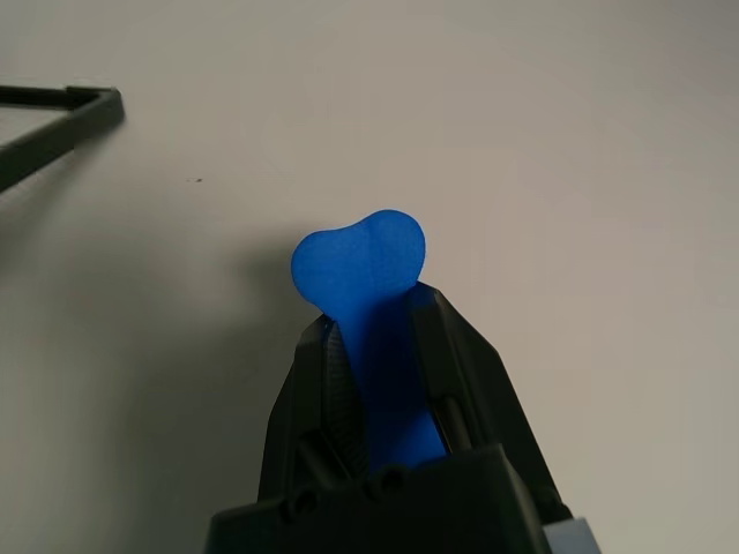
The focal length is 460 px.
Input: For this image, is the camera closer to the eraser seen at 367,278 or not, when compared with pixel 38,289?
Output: yes
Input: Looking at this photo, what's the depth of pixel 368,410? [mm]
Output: about 130 millimetres
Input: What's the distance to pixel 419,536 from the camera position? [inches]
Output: about 2.4 inches
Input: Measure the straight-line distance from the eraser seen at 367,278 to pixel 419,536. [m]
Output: about 0.072 metres
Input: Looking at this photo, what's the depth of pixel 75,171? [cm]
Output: about 18.4 centimetres
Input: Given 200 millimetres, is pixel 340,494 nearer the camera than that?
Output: yes
